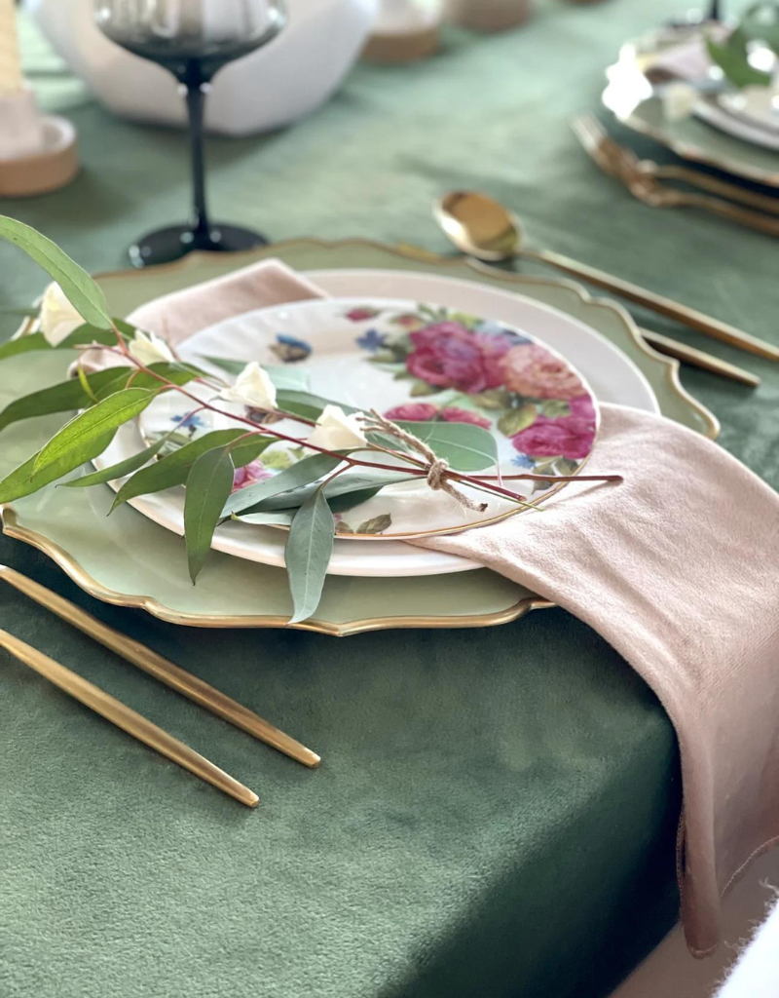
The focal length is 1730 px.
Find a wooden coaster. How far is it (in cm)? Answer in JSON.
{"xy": [402, 44], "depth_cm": 139.1}
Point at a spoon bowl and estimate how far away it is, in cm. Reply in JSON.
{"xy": [480, 225], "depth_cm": 105.2}
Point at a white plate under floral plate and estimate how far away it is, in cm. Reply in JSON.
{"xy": [376, 383], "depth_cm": 82.4}
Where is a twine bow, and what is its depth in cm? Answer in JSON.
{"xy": [428, 457], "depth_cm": 71.8}
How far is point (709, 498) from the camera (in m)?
0.753
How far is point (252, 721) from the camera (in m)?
0.678
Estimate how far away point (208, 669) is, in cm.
70.4
